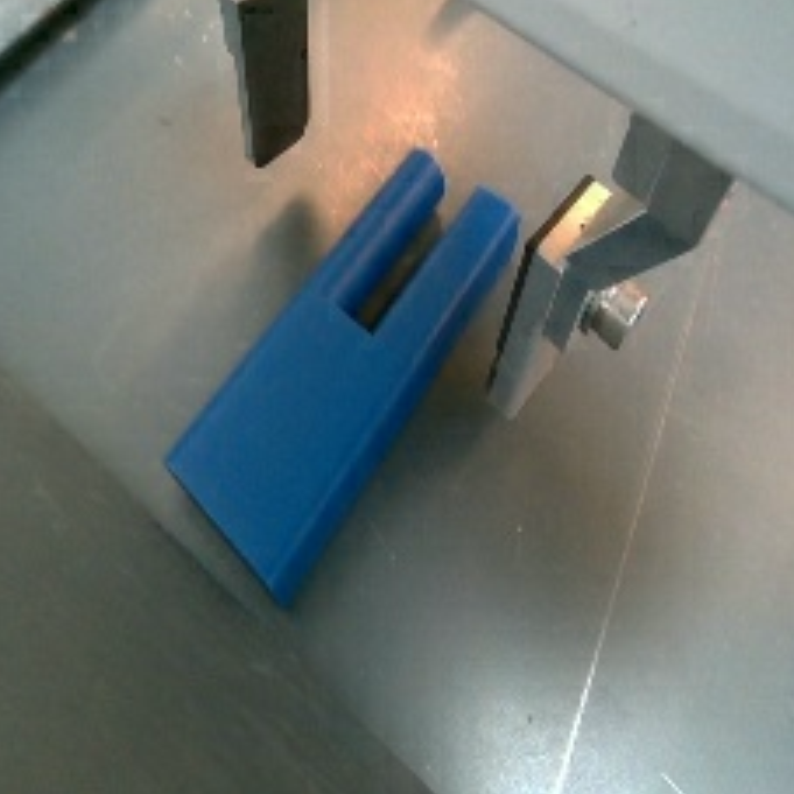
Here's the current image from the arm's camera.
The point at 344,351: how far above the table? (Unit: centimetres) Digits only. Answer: 1.5
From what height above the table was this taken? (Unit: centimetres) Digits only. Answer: 12.8
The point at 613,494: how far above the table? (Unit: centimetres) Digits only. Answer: 0.0
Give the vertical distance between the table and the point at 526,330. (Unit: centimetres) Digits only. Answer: 3.3
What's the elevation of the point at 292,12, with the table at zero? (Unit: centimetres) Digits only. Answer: 4.3
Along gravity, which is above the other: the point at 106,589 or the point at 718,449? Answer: point at 106,589
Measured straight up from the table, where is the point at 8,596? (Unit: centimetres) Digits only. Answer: 3.6
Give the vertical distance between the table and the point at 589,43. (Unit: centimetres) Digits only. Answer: 8.7
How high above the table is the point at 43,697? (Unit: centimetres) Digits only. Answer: 4.0
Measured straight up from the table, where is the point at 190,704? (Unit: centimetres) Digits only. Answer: 2.7
